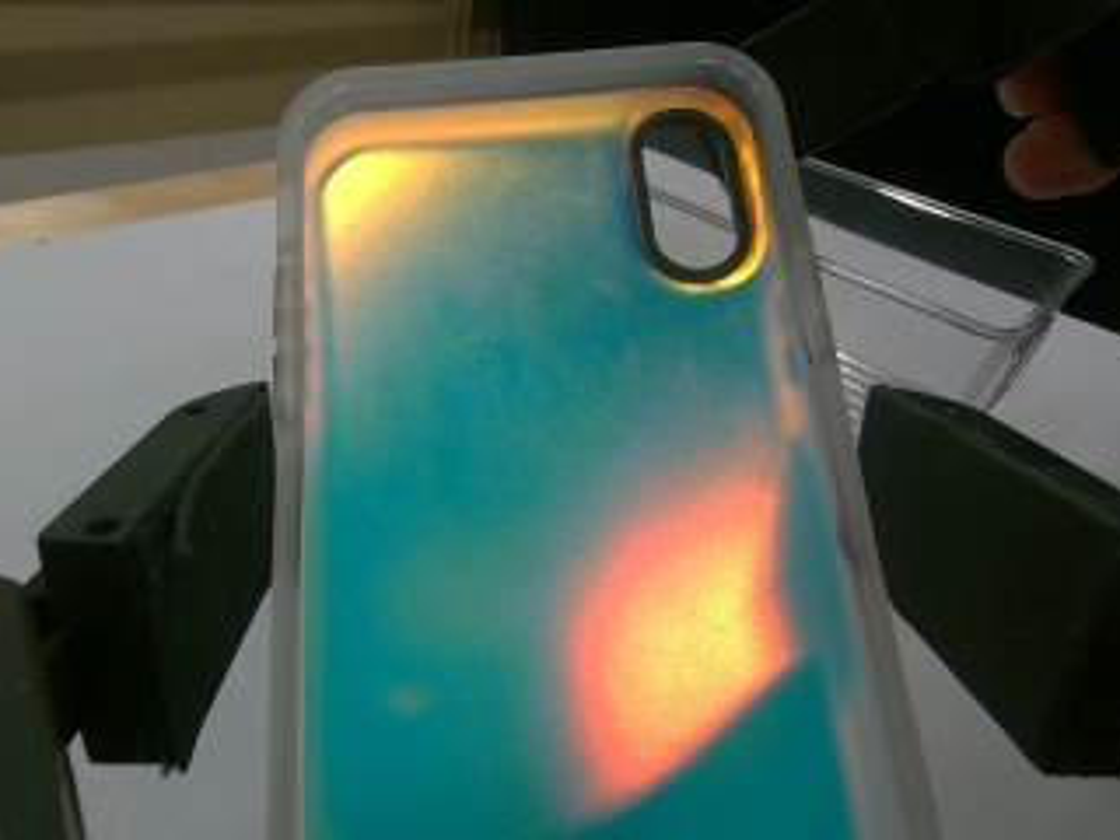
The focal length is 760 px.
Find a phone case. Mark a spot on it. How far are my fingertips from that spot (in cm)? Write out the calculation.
Where the fingertips would meet: pixel (554, 433), depth ≈ 11.2 cm
Phone case: pixel (586, 659), depth ≈ 8.0 cm
Ahead = object depth - fingertip depth = 8.0 - 11.2 = -3.2 cm
Right of the fingertips ≈ 0.1 cm
Down from the fingertips ≈ 2.3 cm
Total distance = sqrt(ahead^2 + right^2 + down^2) = sqrt((-3.2)^2 + 0.1^2 + 2.3^2) = 3.9 cm
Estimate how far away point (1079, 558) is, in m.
0.067
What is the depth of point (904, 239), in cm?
31.0
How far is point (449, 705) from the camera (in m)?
0.079
